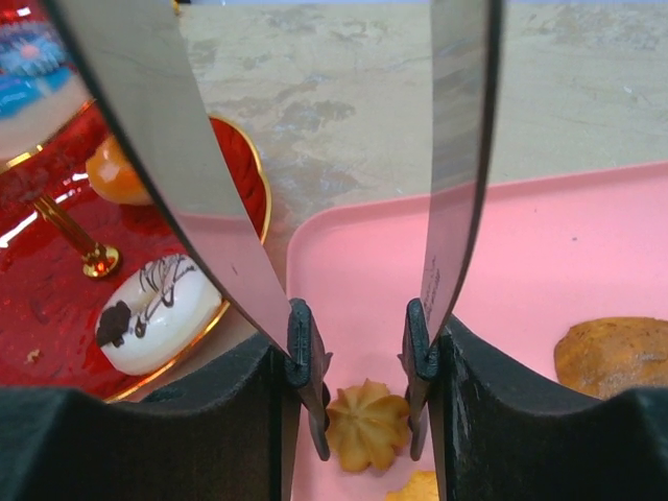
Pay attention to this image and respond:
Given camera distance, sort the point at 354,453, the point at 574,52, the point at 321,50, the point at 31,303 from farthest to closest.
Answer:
the point at 321,50 → the point at 574,52 → the point at 31,303 → the point at 354,453

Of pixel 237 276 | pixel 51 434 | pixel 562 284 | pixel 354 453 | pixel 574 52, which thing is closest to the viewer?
pixel 51 434

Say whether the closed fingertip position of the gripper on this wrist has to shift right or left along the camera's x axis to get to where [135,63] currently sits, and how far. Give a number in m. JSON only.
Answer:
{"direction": "left", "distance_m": 0.035}

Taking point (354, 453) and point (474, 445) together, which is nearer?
point (474, 445)

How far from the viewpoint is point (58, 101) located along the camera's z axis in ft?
0.578

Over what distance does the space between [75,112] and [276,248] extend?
143 mm

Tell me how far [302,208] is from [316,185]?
0.023m

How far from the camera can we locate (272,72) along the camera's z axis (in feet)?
1.391

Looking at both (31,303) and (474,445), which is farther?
(31,303)

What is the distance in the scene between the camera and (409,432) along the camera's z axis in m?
0.212

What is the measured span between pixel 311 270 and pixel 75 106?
14.7 centimetres

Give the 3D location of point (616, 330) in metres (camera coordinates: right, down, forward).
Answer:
(0.133, 0.038, 0.202)

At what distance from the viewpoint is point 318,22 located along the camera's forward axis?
46.9 centimetres

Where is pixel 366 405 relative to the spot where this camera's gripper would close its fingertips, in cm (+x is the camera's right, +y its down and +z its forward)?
(0.6, 5.7, 6.8)

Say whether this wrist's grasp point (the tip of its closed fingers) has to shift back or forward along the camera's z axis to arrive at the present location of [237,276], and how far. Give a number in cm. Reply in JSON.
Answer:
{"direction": "back", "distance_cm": 6.3}

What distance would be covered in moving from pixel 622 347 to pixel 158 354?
0.216 m

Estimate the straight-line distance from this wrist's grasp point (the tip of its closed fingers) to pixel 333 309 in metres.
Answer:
0.114

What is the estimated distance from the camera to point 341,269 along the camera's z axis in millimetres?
276

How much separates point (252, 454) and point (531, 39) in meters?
0.443

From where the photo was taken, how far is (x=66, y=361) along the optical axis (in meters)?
0.268

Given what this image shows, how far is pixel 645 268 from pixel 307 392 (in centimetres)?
22.5

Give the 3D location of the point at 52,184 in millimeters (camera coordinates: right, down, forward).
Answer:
(-102, -24, 173)

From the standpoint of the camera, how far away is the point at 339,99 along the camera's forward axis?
1.262ft

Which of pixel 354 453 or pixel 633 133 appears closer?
pixel 354 453

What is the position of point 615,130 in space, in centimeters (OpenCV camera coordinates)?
(20.6, -8.7, 31.5)

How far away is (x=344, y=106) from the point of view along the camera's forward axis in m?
0.377

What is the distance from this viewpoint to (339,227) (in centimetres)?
29.7
